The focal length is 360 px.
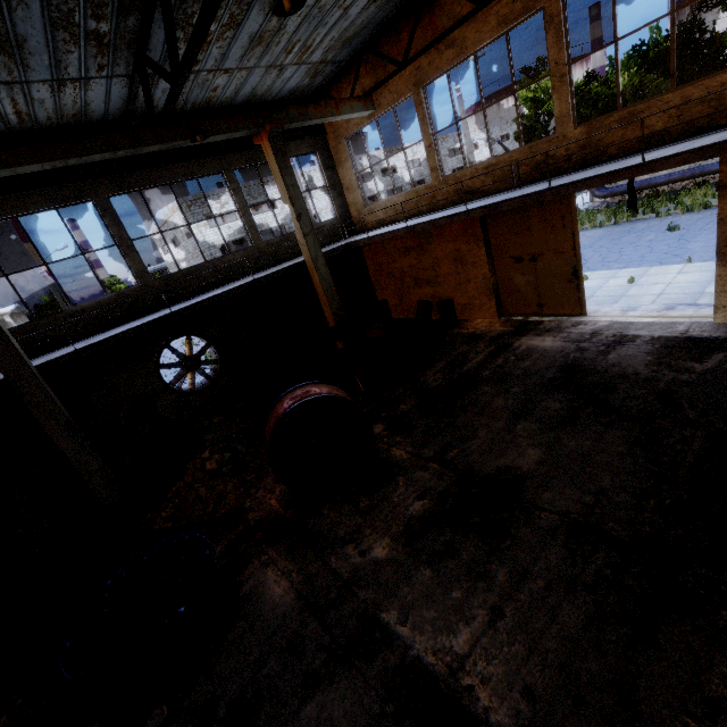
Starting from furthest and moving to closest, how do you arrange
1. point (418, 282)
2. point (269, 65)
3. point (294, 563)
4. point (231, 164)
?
1. point (418, 282)
2. point (231, 164)
3. point (269, 65)
4. point (294, 563)

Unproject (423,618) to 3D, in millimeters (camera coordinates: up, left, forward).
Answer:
(-3242, -758, 4621)

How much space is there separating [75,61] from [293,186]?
5307mm

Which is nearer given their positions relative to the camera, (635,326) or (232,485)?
(232,485)

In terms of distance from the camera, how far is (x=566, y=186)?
7.30m

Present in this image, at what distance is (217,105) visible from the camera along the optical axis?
12.2 metres

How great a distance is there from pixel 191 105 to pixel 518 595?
1506cm

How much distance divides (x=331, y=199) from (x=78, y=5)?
380 inches

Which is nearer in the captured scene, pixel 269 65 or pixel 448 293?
pixel 269 65

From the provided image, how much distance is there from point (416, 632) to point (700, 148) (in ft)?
26.7

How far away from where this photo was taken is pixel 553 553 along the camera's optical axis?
4.83 metres

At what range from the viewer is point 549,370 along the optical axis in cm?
884

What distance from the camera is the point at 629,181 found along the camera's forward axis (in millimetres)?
21469

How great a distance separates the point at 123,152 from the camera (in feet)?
28.1

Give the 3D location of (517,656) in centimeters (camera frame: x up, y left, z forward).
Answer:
(-319, -168, 396)

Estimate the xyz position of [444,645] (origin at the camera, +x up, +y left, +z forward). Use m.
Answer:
(-3.32, -0.95, 4.27)

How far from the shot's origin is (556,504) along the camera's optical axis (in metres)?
5.48

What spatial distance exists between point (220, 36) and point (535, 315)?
11.6m

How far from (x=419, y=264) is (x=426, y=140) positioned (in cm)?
422

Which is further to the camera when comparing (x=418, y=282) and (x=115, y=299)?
(x=418, y=282)

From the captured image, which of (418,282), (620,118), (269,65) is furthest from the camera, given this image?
(418,282)

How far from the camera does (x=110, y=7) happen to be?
6773 mm

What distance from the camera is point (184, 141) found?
9234mm
